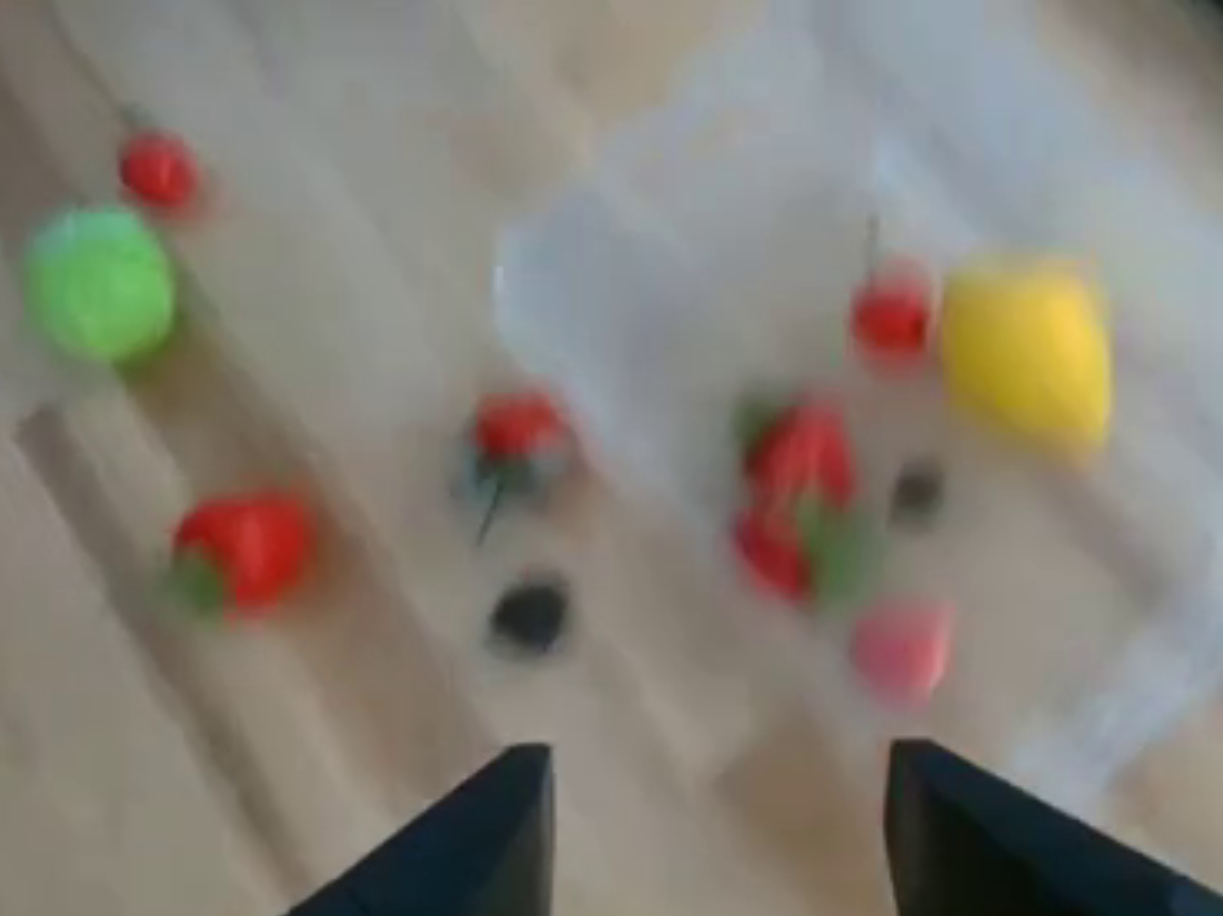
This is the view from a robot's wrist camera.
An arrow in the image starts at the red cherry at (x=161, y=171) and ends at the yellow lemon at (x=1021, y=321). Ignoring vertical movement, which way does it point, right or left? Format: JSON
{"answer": "right"}
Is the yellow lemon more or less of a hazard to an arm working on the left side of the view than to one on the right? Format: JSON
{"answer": "less"}
